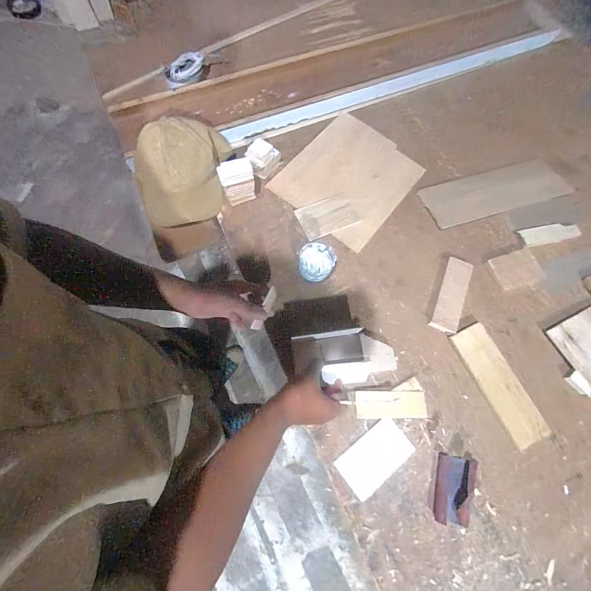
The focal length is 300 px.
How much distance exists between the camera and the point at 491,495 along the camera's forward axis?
511 millimetres

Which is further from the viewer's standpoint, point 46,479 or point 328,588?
point 328,588

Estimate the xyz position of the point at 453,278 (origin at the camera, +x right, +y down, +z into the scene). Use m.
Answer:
(0.319, -0.034, 0.611)

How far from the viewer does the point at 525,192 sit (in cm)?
67.6

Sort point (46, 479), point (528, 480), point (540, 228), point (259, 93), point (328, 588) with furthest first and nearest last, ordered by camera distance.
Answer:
point (328, 588) > point (259, 93) > point (540, 228) > point (528, 480) > point (46, 479)

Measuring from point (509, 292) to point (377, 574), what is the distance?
55.9 cm

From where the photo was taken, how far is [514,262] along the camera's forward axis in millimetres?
640

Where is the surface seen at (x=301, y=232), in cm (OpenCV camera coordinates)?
(1.4, -13.7, 66.0)

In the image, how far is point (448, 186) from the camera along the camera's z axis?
70.4 centimetres

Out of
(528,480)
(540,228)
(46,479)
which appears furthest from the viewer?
(540,228)

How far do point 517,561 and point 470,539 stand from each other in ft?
0.24

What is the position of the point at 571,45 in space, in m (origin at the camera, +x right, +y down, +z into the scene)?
(0.727, -0.659, 0.794)

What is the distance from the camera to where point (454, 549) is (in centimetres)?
48.6

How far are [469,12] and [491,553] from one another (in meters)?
1.26

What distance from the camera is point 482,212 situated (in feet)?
2.20

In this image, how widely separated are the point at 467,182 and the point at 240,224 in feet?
1.76

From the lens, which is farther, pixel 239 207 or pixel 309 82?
pixel 309 82

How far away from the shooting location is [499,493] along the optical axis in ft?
1.68

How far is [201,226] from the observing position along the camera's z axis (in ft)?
2.13

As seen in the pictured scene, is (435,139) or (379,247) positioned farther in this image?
(435,139)

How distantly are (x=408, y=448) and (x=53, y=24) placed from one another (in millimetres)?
2796

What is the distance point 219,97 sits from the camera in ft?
2.40

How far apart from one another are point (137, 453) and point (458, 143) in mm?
891
